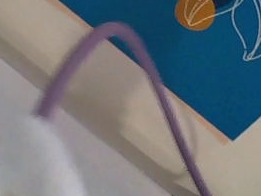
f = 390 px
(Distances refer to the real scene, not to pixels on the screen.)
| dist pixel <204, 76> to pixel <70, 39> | 244 mm |
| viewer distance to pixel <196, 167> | 720 mm |
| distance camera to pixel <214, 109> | 661 mm |
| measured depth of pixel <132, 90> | 702 mm |
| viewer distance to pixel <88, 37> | 674 mm |
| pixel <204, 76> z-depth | 643 mm |
